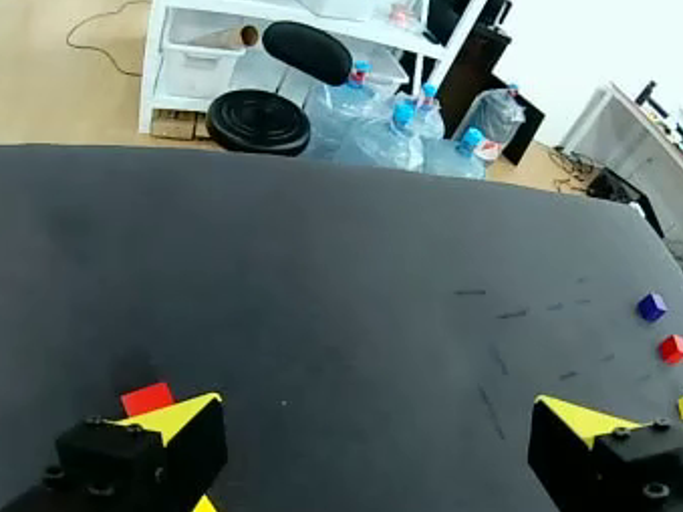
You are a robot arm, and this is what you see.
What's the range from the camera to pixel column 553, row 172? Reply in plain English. Somewhere near 241.2 cm.
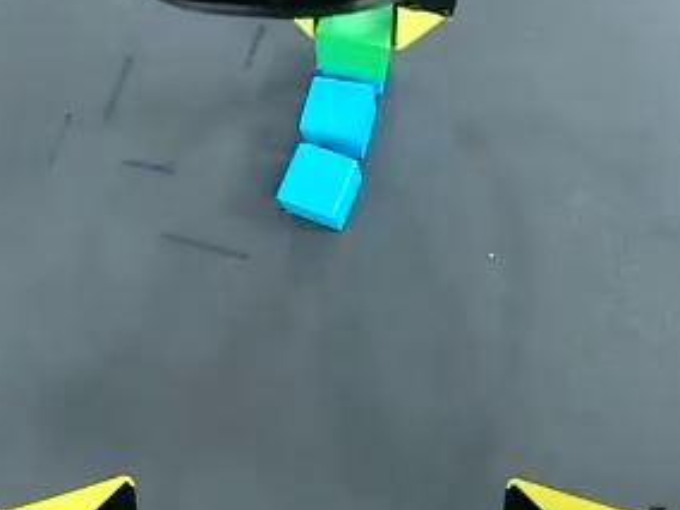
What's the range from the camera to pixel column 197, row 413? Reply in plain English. Somewhere near 25.4 cm.
